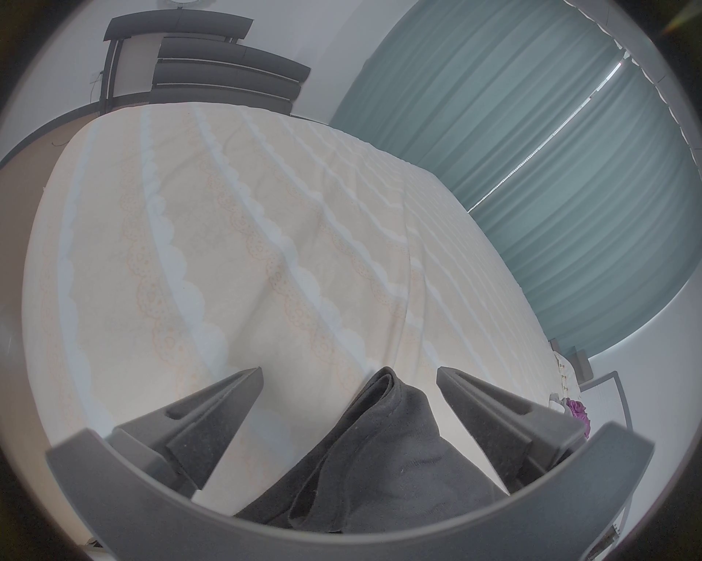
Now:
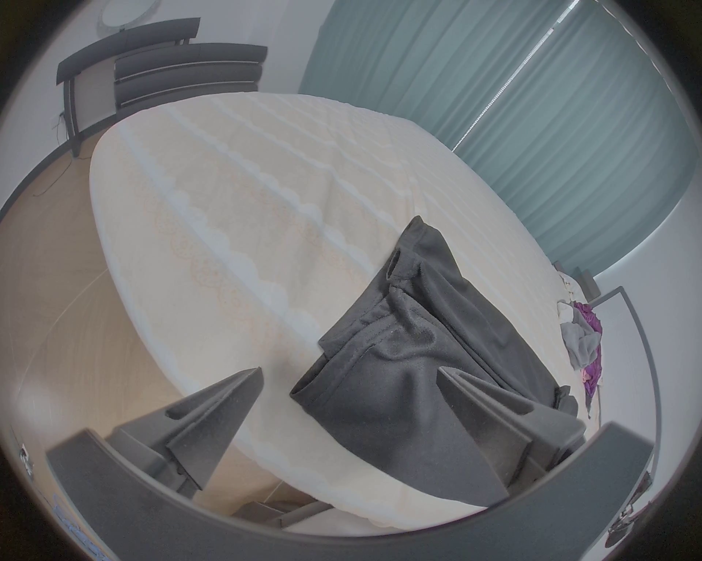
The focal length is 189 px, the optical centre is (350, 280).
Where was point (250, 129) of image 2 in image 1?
[211, 158]
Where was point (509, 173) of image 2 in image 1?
[521, 243]
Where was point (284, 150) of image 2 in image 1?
[234, 200]
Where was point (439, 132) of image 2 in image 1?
[458, 190]
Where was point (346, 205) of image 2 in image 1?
[285, 321]
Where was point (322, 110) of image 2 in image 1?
[331, 145]
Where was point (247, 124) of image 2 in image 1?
[213, 149]
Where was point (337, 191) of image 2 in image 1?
[280, 292]
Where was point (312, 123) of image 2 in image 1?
[306, 160]
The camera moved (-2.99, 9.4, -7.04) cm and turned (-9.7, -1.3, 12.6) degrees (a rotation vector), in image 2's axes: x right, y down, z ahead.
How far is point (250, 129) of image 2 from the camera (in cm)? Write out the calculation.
Match in image 1: (211, 158)
Lens distortion: too large to triangulate
Estimated depth ≈ 20.1 cm
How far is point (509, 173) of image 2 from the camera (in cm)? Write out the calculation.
Match in image 1: (521, 243)
Lens distortion: too large to triangulate
Estimated depth ≈ 100.5 cm
